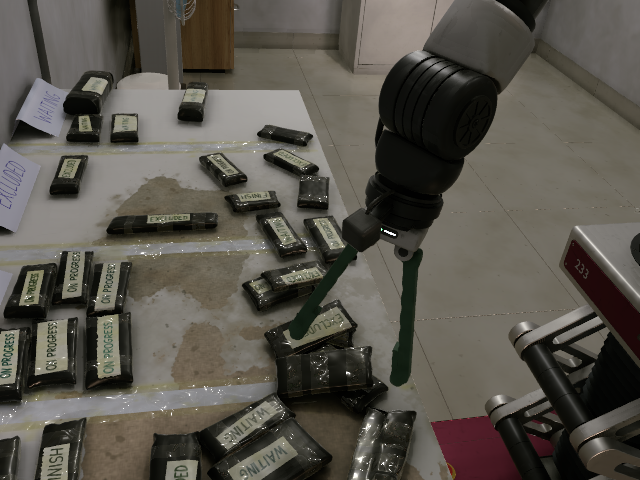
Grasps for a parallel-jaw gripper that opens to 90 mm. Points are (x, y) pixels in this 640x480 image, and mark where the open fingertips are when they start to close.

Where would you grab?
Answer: [[107, 131], [143, 130]]

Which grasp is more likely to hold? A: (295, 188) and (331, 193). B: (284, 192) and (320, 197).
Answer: A

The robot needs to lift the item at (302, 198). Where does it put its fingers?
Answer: [[293, 193], [332, 196]]

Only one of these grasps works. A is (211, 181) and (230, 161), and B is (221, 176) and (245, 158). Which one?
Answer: A

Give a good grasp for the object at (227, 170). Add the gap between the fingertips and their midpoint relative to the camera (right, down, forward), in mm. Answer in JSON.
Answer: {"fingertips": [[206, 180], [250, 176]], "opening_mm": 80, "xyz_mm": [-165, -112, 1111]}

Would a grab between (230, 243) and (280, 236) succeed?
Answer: No

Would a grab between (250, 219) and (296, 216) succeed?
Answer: No

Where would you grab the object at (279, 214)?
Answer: [[261, 239], [298, 232]]

